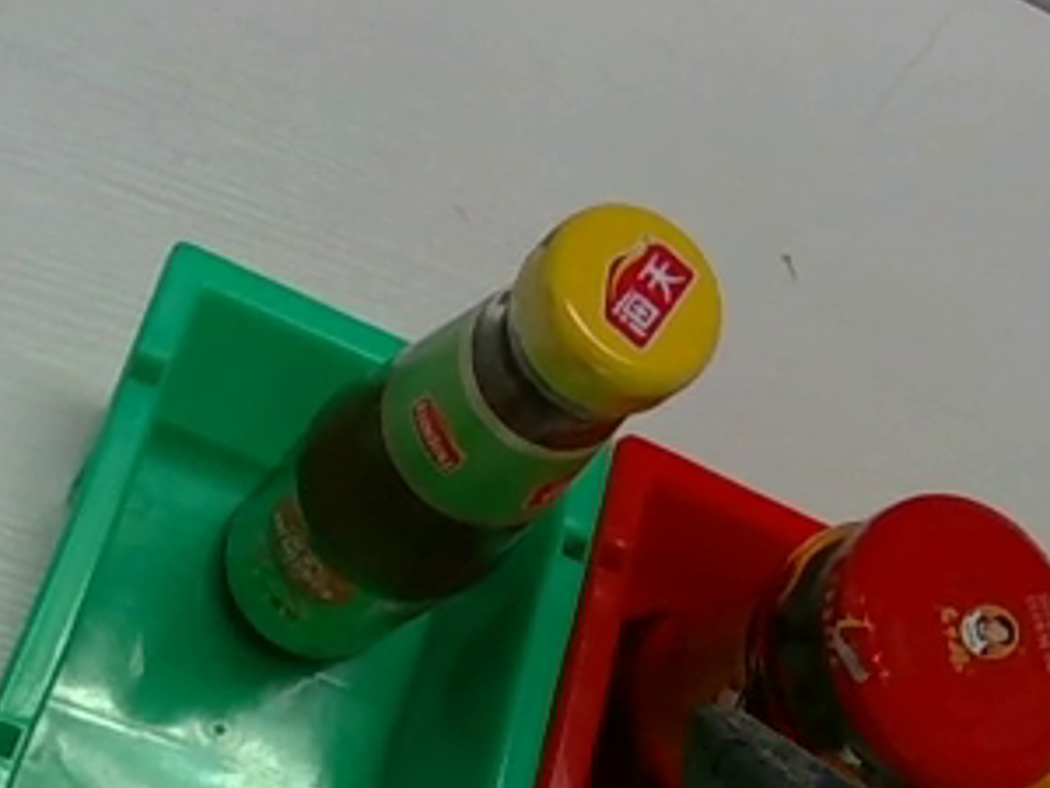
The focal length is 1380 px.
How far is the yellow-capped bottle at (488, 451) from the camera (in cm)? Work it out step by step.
Physical size ≈ 4.0 cm
Endpoints: (400, 357), (544, 511)
Apparent size = √((544 − 400)² + (511 − 357)²) = 211 px
Depth = focal length × physical size ÷ apparent size = 1380 × 4.0 ÷ 211 = 26.2 cm
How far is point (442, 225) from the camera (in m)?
0.442
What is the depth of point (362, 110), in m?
0.444
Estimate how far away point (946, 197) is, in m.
0.518
